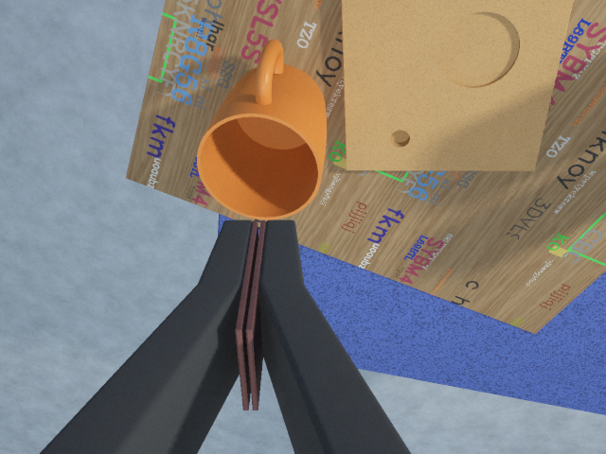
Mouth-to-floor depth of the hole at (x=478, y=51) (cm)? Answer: 0.3
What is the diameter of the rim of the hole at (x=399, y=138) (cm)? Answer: 1.5
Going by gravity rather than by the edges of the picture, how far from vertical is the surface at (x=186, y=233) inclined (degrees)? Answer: 90
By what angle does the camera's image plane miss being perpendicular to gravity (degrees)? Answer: 40
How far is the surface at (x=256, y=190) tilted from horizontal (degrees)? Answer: 89
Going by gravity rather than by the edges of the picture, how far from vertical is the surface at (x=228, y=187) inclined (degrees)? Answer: 0
